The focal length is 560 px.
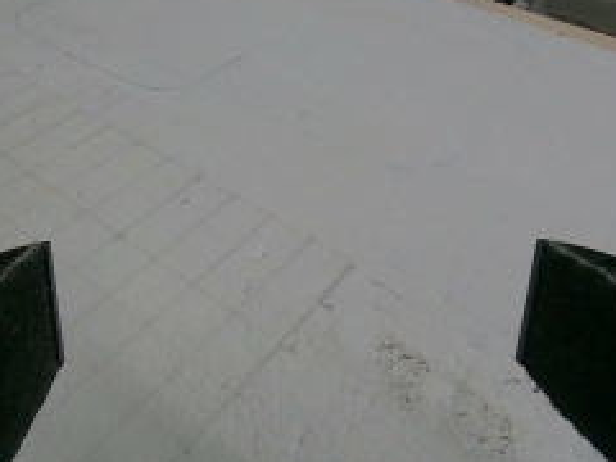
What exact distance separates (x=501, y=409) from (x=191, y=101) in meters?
0.200

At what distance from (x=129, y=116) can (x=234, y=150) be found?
58 mm

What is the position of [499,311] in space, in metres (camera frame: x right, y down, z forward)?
(0.068, 0.029, 0.211)

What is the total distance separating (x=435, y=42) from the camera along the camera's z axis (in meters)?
0.359

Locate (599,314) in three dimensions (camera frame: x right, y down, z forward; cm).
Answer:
(4.1, 1.2, 8.6)

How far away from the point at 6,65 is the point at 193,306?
0.198 m

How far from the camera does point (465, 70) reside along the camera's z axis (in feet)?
1.109

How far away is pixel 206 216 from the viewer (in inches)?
8.87

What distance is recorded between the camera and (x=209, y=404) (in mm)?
168

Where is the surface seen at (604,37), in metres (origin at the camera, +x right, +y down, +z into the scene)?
(0.194, -0.129, 0.404)

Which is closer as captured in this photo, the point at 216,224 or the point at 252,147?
the point at 216,224

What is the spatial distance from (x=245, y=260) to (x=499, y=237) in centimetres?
10.5

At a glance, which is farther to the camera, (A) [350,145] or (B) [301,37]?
(B) [301,37]

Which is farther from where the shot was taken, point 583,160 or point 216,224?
point 583,160

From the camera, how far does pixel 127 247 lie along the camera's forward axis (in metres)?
0.208

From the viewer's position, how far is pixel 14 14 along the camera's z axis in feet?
1.094

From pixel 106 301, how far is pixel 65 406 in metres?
0.041

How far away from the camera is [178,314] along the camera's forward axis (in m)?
0.190

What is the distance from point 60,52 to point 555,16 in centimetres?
207.5

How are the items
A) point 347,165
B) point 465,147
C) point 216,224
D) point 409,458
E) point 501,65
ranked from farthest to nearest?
point 501,65, point 465,147, point 347,165, point 216,224, point 409,458

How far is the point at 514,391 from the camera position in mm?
188

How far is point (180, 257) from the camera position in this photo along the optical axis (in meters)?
0.208

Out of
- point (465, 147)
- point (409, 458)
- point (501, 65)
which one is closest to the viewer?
point (409, 458)
